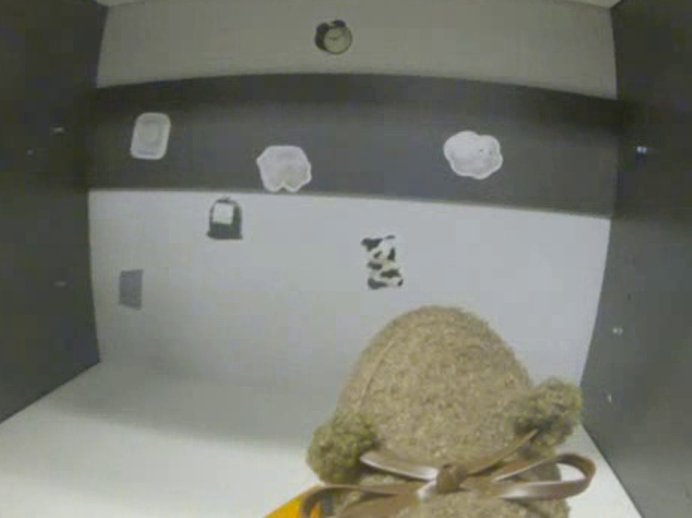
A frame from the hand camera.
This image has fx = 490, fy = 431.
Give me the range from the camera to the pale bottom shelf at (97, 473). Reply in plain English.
Along the camera's viewing axis, the pale bottom shelf at (97, 473) is 27cm out.
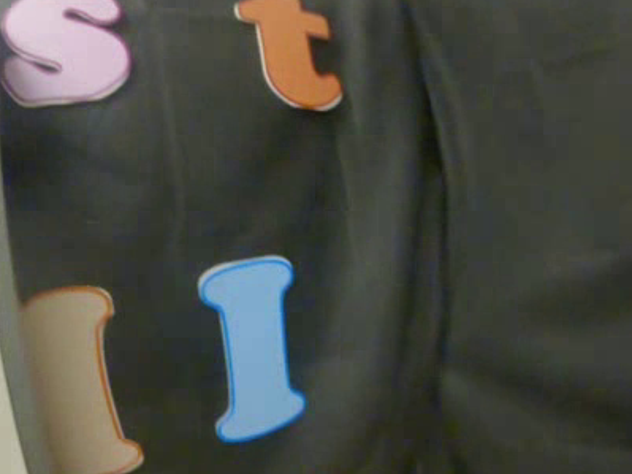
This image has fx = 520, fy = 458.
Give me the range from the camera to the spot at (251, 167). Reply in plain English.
Along the camera's viewing axis, the spot at (251, 167) is 73cm out.
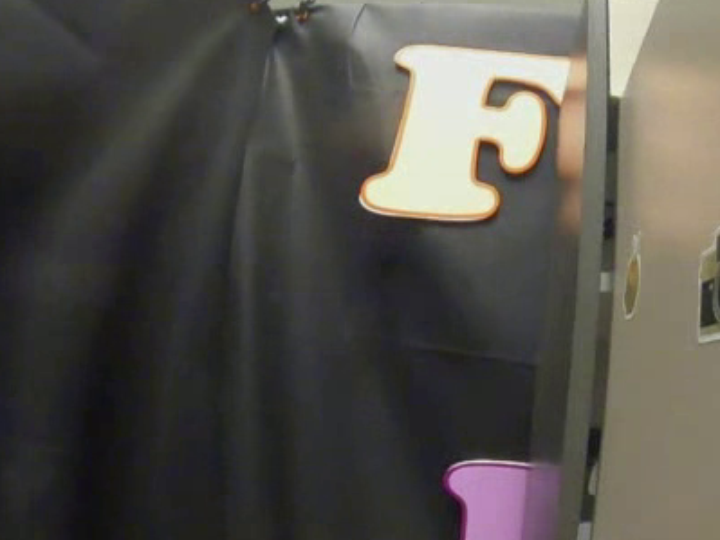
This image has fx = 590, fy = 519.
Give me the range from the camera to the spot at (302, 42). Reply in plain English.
Along the camera's viewing axis, the spot at (302, 42) is 87cm out.
